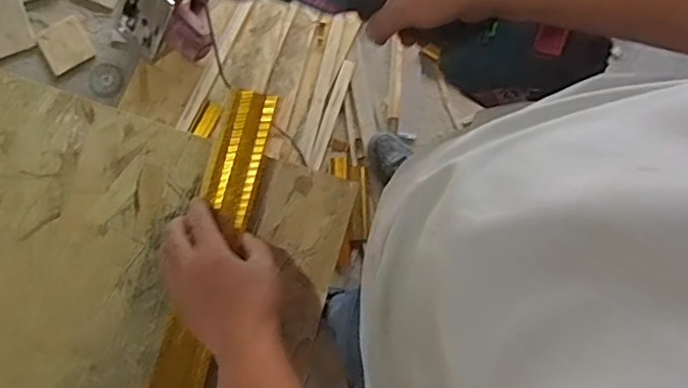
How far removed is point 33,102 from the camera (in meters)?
0.528

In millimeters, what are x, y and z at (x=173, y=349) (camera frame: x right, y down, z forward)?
(-160, 143, 523)

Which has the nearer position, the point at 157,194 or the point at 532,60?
the point at 532,60

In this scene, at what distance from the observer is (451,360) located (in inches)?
12.05

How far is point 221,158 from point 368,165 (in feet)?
2.872

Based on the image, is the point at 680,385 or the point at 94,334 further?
the point at 94,334

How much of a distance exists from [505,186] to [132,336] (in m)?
0.388

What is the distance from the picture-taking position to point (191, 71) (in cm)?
133.4

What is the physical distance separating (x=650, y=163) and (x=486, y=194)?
0.078 meters

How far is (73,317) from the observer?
0.516 meters

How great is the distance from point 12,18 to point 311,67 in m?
0.774

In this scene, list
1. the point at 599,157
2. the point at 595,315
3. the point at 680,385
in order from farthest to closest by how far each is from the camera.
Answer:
the point at 599,157 > the point at 595,315 > the point at 680,385

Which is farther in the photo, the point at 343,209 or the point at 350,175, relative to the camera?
the point at 350,175

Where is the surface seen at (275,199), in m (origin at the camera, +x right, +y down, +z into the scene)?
(-0.070, 0.005, 0.555)

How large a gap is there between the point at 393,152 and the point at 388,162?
0.028 metres

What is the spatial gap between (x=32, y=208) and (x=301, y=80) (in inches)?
36.38

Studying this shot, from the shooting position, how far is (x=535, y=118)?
35.1cm

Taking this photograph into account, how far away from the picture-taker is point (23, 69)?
127.7 cm

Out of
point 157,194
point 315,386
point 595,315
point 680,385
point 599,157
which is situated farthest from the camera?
point 315,386

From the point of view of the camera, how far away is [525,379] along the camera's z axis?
0.249 m

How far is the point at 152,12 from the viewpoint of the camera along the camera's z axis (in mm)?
1242

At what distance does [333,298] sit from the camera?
49.09 inches

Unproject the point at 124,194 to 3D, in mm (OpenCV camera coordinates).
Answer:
(-218, 1, 535)
